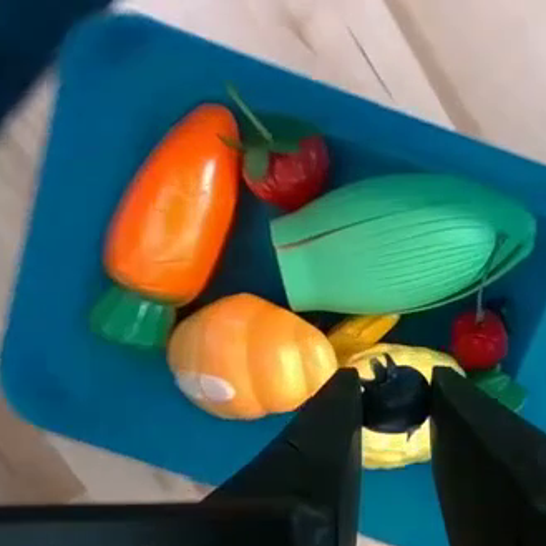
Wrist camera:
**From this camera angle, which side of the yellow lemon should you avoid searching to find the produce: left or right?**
right

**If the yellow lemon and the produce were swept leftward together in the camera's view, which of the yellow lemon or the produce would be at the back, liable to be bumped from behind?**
the yellow lemon

